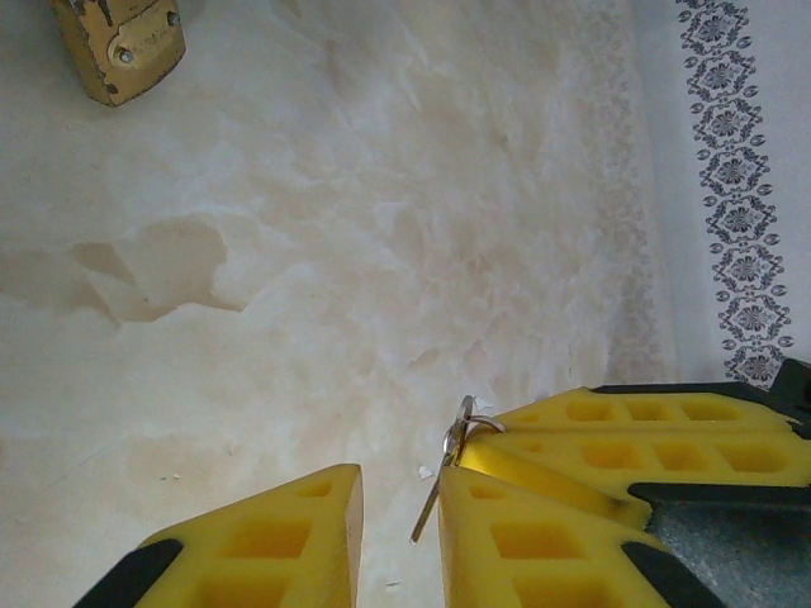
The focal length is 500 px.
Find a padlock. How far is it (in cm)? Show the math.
Position in the image: (124, 43)
Opposite edges: (71, 53), (183, 53)
Span in pixels = 183 - 71 = 112 px
Physical span ~ 2.7 cm
Depth = focal length * physical span / span in pixels = 500 * 2.7 / 112 = 12.1 cm
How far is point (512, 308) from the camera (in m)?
0.28
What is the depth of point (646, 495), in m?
0.08
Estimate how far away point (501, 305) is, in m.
0.27
